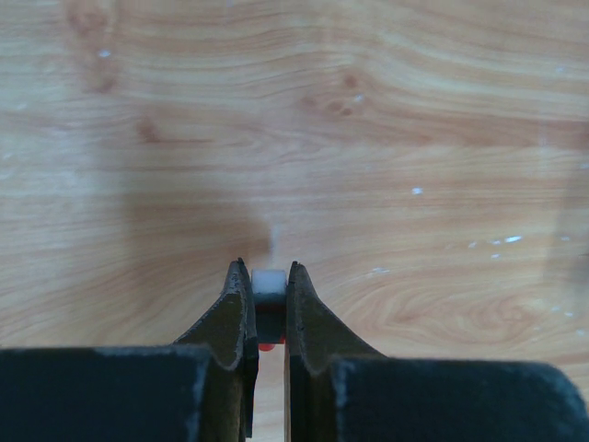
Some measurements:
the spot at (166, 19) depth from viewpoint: 12.7 cm
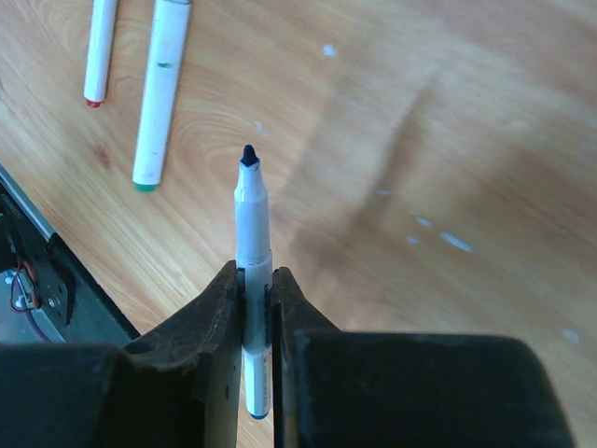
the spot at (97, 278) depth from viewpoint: 29.4 cm
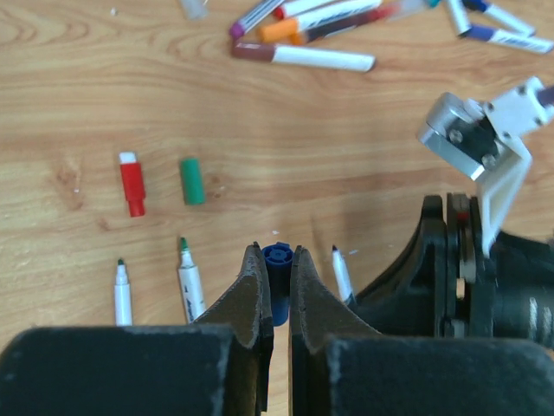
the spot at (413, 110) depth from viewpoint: 33.4 cm
